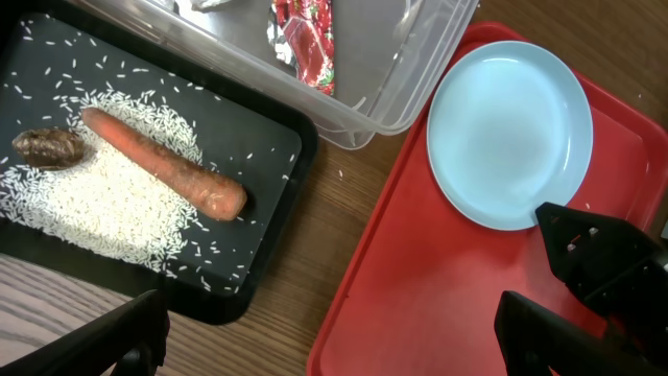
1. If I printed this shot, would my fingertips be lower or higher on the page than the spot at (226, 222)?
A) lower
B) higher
A)
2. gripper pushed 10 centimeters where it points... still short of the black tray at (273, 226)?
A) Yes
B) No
A)
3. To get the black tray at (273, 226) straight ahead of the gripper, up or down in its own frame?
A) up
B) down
B)
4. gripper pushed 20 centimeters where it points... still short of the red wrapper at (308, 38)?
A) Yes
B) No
A)
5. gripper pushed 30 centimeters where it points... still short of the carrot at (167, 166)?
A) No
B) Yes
A)
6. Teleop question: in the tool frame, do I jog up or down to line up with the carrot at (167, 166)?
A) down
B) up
A)
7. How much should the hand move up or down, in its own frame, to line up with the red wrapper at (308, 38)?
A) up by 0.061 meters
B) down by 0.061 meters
A)
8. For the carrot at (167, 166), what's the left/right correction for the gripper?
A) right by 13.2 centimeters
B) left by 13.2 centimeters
B)
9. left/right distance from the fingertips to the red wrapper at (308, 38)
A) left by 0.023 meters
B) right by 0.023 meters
A)
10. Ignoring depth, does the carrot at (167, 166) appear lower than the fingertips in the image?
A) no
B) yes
A)
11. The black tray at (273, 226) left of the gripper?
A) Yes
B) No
A)
